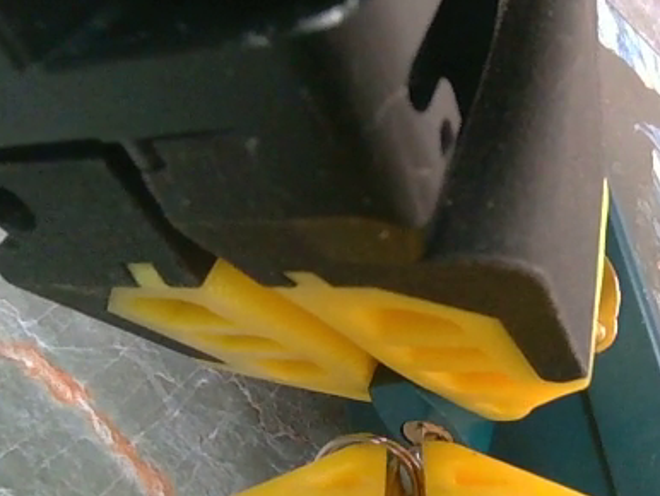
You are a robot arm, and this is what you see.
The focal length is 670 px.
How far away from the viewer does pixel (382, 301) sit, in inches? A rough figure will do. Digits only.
2
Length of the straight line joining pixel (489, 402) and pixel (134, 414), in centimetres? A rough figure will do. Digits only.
11
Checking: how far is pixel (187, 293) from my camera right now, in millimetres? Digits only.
66
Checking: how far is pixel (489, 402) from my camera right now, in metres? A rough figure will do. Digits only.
0.09
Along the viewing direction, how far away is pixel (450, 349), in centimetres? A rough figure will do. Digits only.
7
